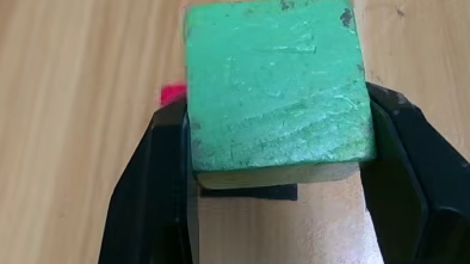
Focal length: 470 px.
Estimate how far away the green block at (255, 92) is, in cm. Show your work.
Real span: about 4.3 cm
Endpoints: (188, 99), (363, 82)
Span in the image = sqrt((363 - 188)^2 + (99 - 82)^2) = 176 px
Depth = focal length * real span / span in the image = 470 * 4.3 / 176 = 11.5 cm
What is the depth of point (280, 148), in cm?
11.0
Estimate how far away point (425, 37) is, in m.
0.261
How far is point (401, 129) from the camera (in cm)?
10.1
